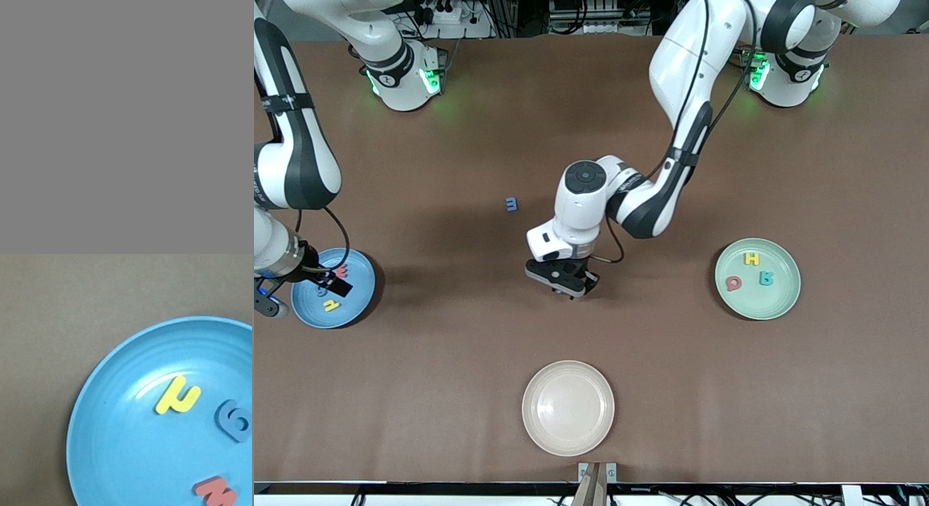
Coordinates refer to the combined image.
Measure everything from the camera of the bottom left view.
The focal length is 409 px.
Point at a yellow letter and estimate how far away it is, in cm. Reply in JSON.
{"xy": [173, 394], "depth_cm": 30.9}
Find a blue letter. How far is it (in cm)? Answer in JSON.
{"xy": [235, 418], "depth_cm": 31.5}
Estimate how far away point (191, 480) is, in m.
0.32
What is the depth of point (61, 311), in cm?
30.7
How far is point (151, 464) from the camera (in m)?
0.32
